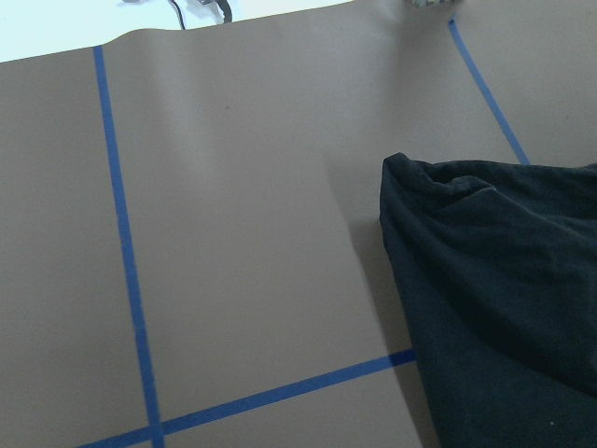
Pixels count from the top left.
the spot at (282, 319) depth value (millimeters) = 382
the spot at (268, 341) distance from lens (millimeters) = 375
the spot at (392, 146) distance from lens (millimeters) = 451
estimated depth of the spot at (147, 175) (millimeters) = 436
real distance the spot at (392, 146) to the spot at (147, 175) (millimeters) = 251
the spot at (253, 337) z distance from camera (millimeters) = 376
